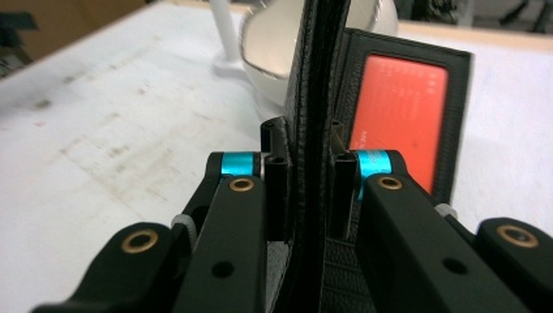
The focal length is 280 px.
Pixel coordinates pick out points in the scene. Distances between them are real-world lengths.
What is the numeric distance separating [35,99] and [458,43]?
58.9cm

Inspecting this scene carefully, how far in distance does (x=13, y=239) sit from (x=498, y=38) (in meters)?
0.535

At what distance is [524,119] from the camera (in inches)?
9.31

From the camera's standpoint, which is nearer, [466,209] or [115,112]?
[466,209]

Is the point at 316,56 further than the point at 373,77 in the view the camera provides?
No

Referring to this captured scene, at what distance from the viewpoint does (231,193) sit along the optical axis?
0.238 feet

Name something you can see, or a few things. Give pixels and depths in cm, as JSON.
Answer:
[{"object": "wallet", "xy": [397, 98], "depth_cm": 16.1}]

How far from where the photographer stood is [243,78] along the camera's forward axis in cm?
35.6

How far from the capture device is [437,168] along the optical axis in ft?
0.486

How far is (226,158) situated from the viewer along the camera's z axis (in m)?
0.094

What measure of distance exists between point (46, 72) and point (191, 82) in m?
0.320

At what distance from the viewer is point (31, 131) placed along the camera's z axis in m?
0.366

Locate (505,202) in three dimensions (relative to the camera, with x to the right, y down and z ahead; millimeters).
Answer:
(156, 32, 191)

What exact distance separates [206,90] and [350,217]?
306 mm

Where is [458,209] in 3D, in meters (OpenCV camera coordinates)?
(0.125, 0.037, 0.194)

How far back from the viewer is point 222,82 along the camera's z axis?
362 mm

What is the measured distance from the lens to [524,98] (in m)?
0.252

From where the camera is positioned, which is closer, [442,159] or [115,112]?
[442,159]
